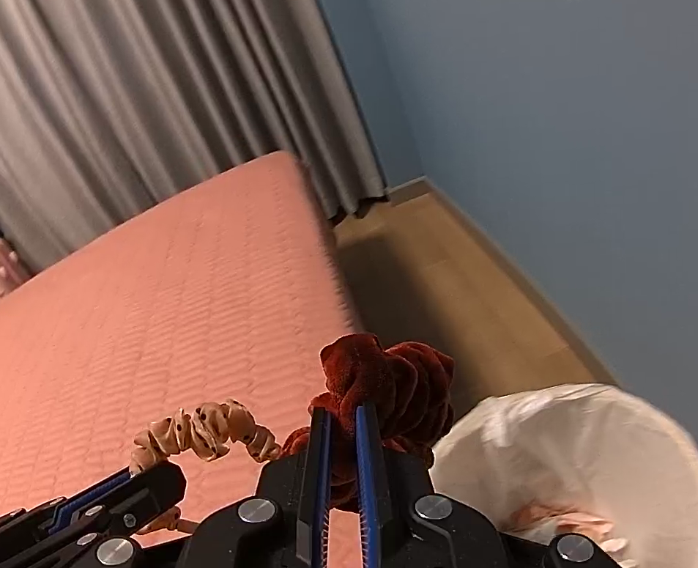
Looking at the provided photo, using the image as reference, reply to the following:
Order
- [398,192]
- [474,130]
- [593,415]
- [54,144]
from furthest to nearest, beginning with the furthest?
1. [398,192]
2. [54,144]
3. [474,130]
4. [593,415]

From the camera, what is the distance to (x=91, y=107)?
4.499 feet

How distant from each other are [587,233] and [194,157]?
4.348 ft

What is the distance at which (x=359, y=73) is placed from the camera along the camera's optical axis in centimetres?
149.8

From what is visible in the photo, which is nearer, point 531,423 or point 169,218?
point 531,423

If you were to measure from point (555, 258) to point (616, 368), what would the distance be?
268 millimetres

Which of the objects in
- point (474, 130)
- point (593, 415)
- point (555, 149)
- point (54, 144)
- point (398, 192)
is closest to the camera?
point (593, 415)

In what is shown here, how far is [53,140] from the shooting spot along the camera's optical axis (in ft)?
4.382

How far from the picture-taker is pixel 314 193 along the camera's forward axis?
3.134ft

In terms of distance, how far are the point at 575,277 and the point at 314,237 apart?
1.747 ft

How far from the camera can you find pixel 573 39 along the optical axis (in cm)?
52.0

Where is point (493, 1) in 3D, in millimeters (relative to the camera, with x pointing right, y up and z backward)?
(256, 505, -664)

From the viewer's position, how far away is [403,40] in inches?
48.02

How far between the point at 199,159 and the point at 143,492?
1.572 m

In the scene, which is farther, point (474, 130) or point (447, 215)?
point (447, 215)

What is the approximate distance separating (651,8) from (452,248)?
1.073 m

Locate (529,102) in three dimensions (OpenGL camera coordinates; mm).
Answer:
(329, 334, -737)

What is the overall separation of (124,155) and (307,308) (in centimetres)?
132.8

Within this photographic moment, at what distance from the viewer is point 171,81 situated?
4.433 ft

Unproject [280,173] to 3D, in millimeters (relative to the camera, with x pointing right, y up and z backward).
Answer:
(-163, 264, -1050)

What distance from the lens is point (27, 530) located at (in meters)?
0.123

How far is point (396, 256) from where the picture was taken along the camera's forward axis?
58.52 inches
